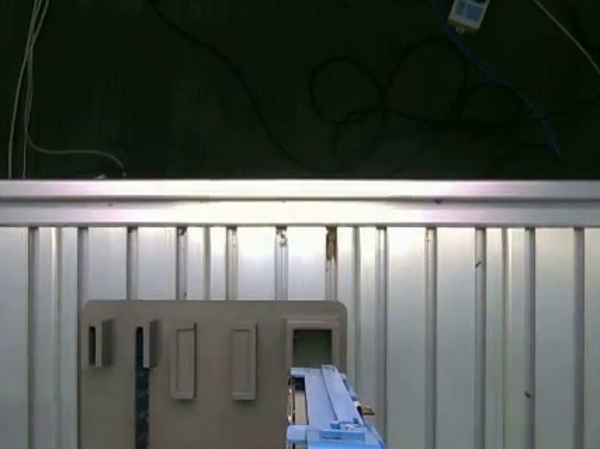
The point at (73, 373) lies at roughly 43.4 cm from the camera.
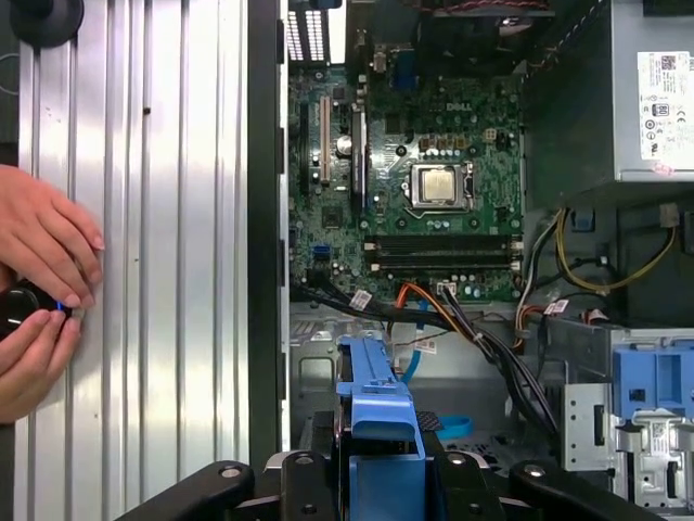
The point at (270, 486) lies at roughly 11.0 cm from the camera.
